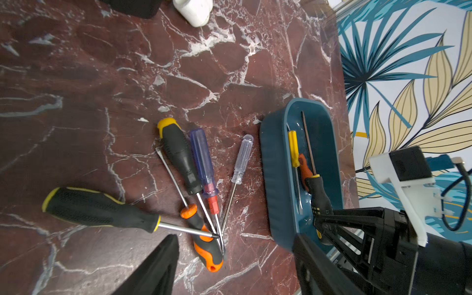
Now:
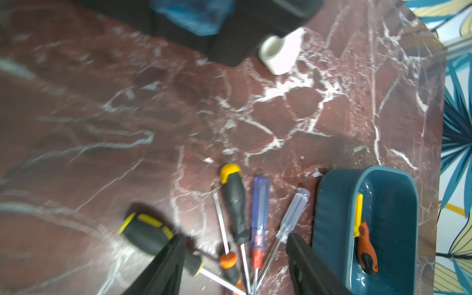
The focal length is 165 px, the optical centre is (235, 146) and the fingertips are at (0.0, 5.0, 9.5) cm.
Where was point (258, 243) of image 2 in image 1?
[211, 190]
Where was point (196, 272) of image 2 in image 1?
[155, 227]
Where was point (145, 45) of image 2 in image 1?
out of view
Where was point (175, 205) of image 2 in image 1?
[114, 172]
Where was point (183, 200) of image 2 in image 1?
[123, 166]
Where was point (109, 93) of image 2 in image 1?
out of view
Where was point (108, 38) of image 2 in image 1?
out of view
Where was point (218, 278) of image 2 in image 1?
[182, 228]
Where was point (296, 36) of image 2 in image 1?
out of view
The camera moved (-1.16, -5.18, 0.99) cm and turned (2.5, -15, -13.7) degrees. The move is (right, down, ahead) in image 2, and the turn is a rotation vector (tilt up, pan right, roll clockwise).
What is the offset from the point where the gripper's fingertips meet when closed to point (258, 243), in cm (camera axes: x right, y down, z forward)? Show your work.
Same point in image 1: (211, 190)
Lens distortion: small, but non-square pixels can throw off triangulation
Estimated depth ≈ 20.1 cm
Right of the camera ≈ 2.7 cm
Down from the camera ≈ 11.0 cm
Offset = (right, down, depth) − fingertips = (2.7, 11.0, 20.1) − (0.0, 5.0, 9.5) = (2.7, 6.0, 10.6) cm
Is that point where the fingertips would close? no
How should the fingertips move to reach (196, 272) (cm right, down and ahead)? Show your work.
Same point in image 1: (155, 227)
Lens distortion: small
With the camera's turn undone = (155, 227) rotated by (-2.5, 15, 13.7) degrees = (186, 213)
Shift in y = 213 − 272 = -59 px
Pixels from centre = 213 − 146 = 67 px
Depth = (focal length × move down − pixels from centre × move ahead) / shift = (165 × (-5.18) − 67 × 0.99) / (-59) = (-854.7 − 66.33) / (-59) = -921.03 / (-59) = 15.6 cm
Right of the camera ≈ -3.7 cm
Down from the camera ≈ 11.1 cm
Offset = (right, down, depth) − fingertips = (-3.7, 11.1, 15.6) − (0.0, 5.0, 9.5) = (-3.7, 6.1, 6.1) cm
Is that point where the fingertips would close? no
